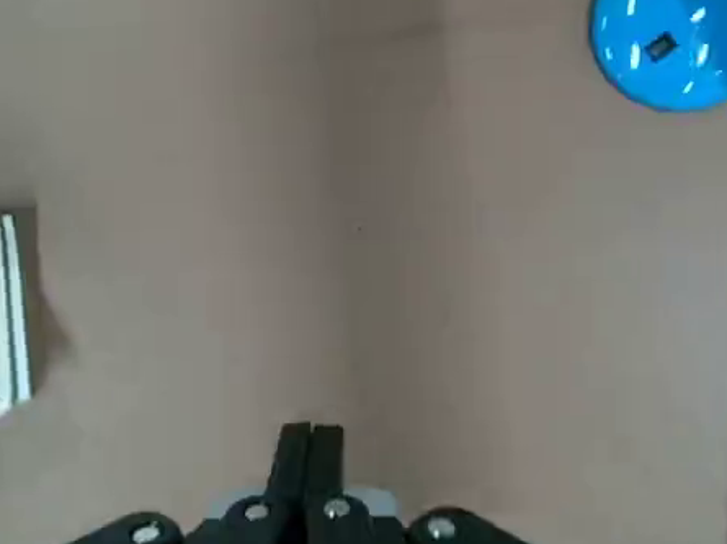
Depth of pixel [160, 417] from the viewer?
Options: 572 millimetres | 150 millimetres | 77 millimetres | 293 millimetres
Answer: 572 millimetres
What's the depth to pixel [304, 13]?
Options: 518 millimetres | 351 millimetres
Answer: 518 millimetres
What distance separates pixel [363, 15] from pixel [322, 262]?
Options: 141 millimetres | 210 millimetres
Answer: 210 millimetres
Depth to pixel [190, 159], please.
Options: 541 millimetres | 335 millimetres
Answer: 541 millimetres
